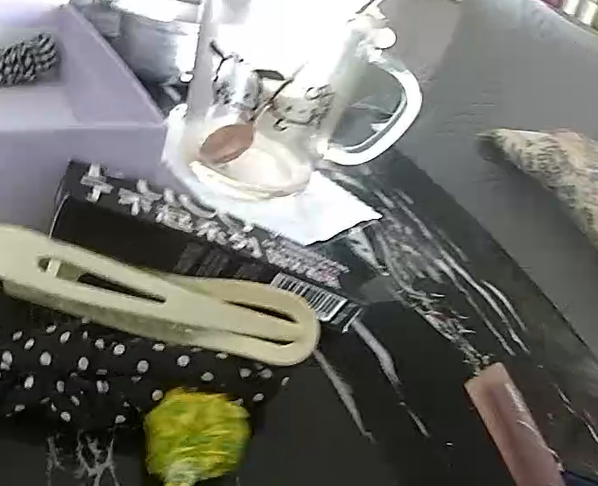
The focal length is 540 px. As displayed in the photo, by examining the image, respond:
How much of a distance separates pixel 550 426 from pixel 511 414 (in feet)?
0.265

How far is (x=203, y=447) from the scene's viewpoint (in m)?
0.126

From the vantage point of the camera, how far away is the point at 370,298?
24.3 cm

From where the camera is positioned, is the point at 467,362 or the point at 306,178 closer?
the point at 467,362

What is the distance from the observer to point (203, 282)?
16.7 cm

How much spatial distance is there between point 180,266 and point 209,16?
12.7cm

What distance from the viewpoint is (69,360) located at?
0.130 m

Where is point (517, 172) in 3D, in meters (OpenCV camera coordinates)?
(0.209, -0.076, 0.479)

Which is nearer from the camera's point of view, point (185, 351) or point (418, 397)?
point (185, 351)

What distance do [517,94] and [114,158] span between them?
1.629 ft

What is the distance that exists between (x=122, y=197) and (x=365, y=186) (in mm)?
206

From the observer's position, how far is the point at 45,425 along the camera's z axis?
0.133 meters

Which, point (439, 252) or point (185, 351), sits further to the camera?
point (439, 252)

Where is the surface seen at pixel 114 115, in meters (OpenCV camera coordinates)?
(-0.078, -0.060, 0.227)

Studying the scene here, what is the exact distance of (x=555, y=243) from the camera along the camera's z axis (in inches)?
18.46

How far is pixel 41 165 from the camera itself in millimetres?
162

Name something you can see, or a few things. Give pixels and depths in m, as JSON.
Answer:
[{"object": "lollipop", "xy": [194, 440], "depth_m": 0.126}]

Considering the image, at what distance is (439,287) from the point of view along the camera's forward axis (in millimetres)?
277
